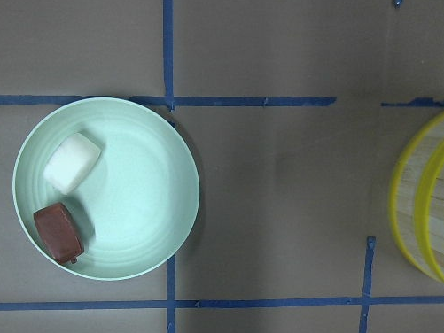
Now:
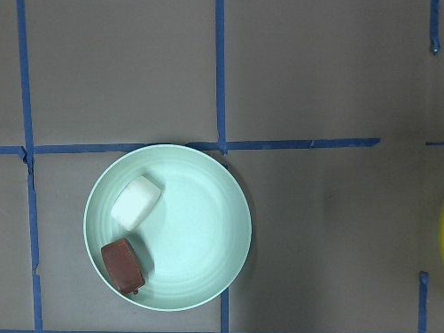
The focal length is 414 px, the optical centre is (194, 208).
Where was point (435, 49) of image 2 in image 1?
[397, 1]
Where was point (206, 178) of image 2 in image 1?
[152, 137]
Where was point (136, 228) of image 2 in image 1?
[74, 191]
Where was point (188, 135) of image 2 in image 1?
[131, 88]
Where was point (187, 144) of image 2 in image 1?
[130, 98]
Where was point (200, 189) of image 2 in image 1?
[145, 148]
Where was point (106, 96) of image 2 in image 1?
[36, 39]
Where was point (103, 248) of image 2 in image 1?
[36, 213]
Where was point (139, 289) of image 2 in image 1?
[78, 257]
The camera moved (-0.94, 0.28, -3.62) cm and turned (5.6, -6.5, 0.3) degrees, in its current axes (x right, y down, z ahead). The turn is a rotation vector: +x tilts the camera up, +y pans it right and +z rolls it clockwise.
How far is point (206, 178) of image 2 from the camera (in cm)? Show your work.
Same point in image 1: (152, 137)
Lens distortion: small
Corrected for the turn = (152, 137) rotated by (-5.6, 6.5, -0.3) degrees = (199, 178)
Disparity in x = 199 - 206 = -7 px, too small to triangulate
Depth by eye: about 49.9 cm
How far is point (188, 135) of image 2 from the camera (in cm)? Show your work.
Same point in image 1: (131, 88)
Lens distortion: small
Corrected for the turn = (131, 88) rotated by (-5.6, 6.5, -0.3) degrees = (179, 132)
Disparity in x = 179 - 188 = -9 px, too small to triangulate
Depth by eye: about 49.7 cm
